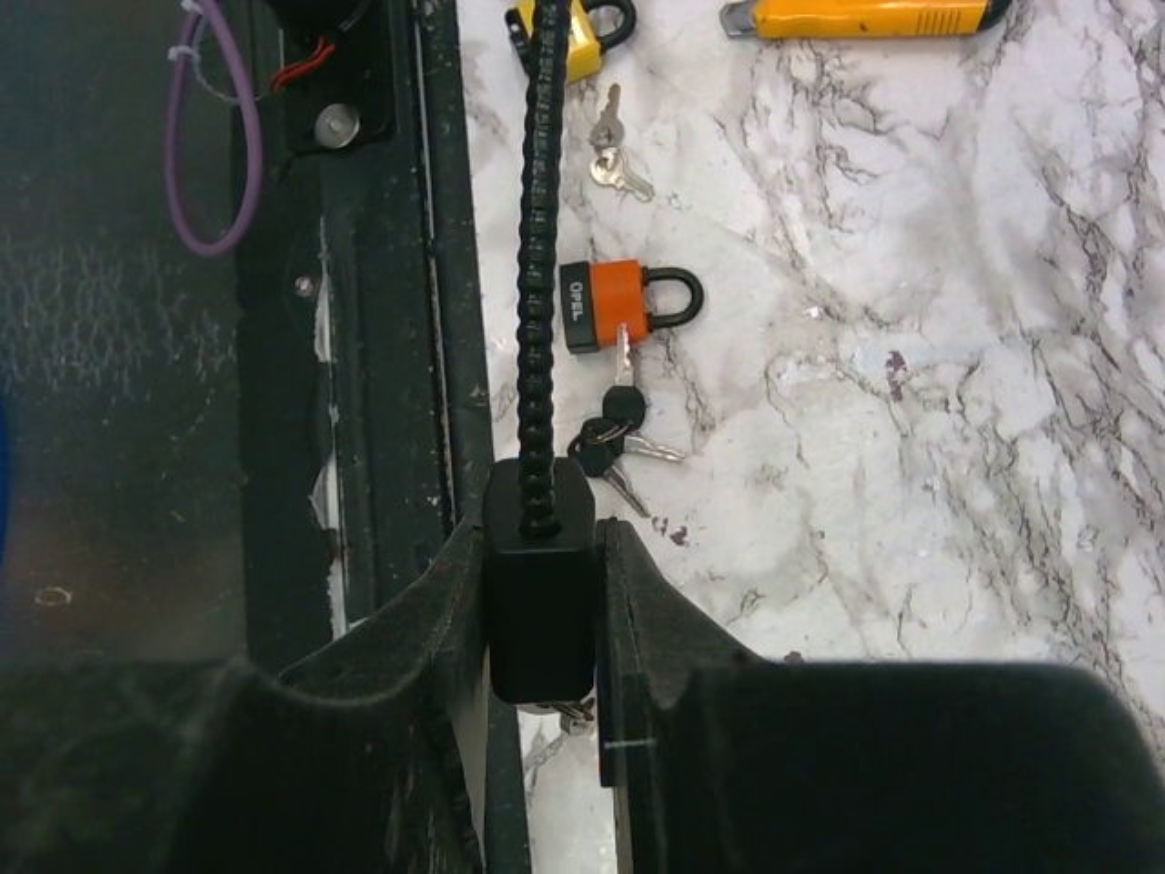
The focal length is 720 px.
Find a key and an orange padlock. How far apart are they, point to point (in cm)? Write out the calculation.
Key: pixel (608, 168), depth: about 39.5 cm
Orange padlock: pixel (605, 295), depth: about 36.1 cm
Offset across the image: about 7.8 cm
Depth offset = 39.5 - 36.1 = 3.4 cm
Straight-line distance = sqrt(offset across the image^2 + depth offset^2) = sqrt(7.8^2 + 3.4^2) = 8.5 cm
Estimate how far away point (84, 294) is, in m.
0.461
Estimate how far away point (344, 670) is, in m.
0.075
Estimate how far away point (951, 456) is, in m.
0.336
